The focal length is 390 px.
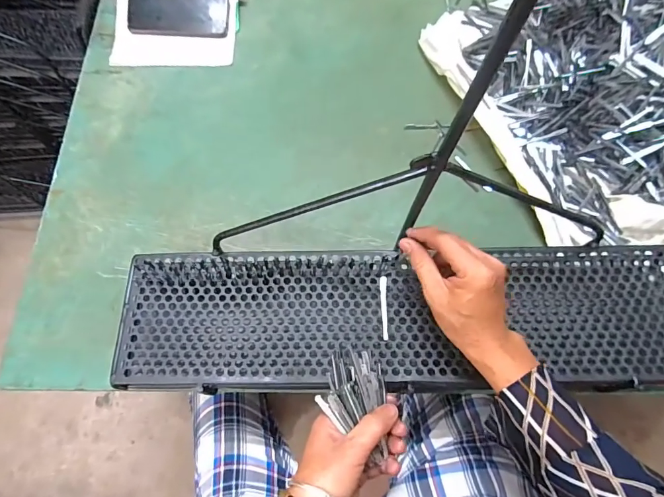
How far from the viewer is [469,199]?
534 mm

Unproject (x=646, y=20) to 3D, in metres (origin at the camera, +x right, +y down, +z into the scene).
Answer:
(0.438, -0.317, 0.589)

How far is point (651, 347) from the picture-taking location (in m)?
0.409

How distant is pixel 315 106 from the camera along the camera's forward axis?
0.614 m

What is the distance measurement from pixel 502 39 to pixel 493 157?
0.399m

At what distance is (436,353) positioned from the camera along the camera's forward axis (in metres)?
0.404

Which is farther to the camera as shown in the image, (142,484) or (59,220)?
(142,484)

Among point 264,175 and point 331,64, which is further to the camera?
point 331,64

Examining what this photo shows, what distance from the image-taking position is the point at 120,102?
0.613 m

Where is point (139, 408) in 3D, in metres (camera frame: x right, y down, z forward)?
(-0.508, 0.424, 0.996)

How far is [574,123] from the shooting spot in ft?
1.797

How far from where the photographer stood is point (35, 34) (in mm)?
921

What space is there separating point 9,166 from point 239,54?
3.204 ft

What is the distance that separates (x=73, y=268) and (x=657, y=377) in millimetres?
679

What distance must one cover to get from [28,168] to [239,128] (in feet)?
3.187

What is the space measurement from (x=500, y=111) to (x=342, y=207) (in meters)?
0.263

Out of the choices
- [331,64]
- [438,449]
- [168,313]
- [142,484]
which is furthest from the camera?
[142,484]

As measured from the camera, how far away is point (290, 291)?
425 millimetres

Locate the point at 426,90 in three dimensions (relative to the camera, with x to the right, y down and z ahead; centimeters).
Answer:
(14.1, -23.6, 61.2)

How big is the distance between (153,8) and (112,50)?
9.8 cm

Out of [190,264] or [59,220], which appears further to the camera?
[59,220]

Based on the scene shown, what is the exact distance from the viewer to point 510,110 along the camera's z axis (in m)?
0.583

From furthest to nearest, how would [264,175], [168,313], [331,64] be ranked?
[331,64], [264,175], [168,313]
